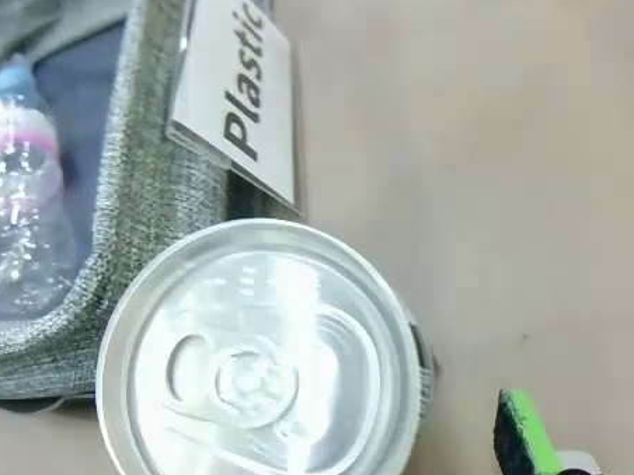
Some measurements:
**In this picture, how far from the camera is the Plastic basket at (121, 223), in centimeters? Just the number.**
13.6

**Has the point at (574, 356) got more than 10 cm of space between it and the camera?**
Yep.

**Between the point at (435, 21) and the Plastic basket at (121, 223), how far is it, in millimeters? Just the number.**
211

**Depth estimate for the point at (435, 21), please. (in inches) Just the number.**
10.4

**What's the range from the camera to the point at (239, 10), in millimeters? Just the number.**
237

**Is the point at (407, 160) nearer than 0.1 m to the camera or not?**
Nope.

